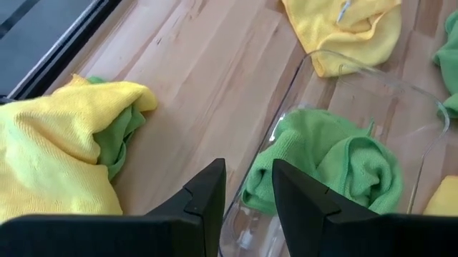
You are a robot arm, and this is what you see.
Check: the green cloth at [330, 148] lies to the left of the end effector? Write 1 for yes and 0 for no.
0
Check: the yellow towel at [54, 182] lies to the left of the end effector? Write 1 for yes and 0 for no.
1
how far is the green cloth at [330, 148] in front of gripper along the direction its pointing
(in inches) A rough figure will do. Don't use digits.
six inches
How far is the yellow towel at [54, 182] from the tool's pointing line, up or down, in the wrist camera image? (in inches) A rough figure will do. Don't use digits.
three inches down
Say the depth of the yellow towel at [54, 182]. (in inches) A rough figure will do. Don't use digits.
ten inches
